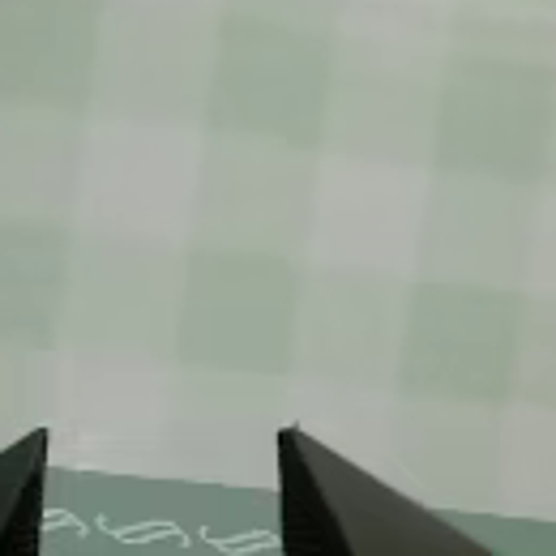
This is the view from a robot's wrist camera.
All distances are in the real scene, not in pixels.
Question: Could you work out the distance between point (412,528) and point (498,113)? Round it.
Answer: Roughly 23 centimeters in a straight line.

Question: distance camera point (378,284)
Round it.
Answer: About 34 centimeters from the camera.

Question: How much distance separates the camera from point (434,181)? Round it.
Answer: 35 centimeters from the camera.

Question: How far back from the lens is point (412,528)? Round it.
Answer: Roughly 15 centimeters.

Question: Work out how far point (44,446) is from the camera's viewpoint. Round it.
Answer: I'd estimate 18 centimeters.

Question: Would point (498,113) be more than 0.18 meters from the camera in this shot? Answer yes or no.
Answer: yes

